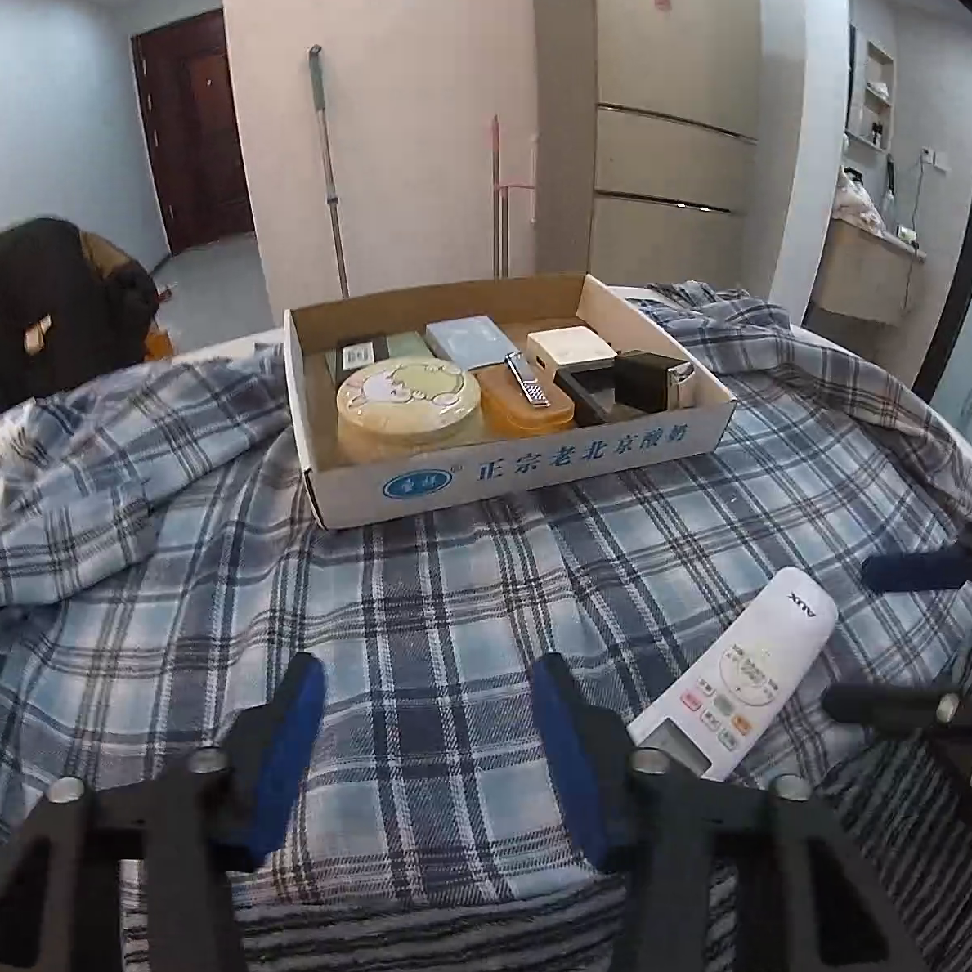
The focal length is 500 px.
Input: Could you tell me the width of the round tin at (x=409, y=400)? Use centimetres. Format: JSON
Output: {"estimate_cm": 6.6}
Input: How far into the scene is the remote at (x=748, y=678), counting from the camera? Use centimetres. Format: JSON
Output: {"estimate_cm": 15.7}
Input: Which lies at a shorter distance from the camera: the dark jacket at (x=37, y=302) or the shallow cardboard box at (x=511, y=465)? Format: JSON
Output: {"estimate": "shallow cardboard box"}
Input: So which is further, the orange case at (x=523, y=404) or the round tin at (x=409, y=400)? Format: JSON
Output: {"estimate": "orange case"}
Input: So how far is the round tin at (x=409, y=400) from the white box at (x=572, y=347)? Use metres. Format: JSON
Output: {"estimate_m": 0.149}
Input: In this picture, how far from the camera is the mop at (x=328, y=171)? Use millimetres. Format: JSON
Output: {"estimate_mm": 1227}
